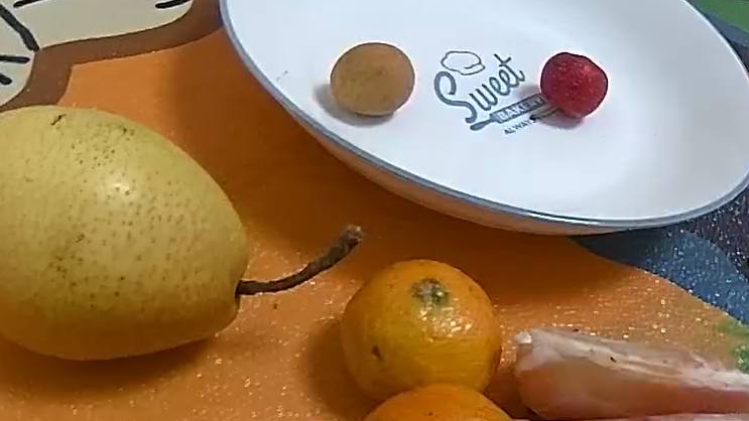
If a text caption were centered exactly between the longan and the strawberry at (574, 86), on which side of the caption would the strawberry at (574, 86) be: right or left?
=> right
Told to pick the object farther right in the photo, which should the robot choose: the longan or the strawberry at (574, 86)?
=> the strawberry
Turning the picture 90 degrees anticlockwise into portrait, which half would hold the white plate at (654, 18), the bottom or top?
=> top
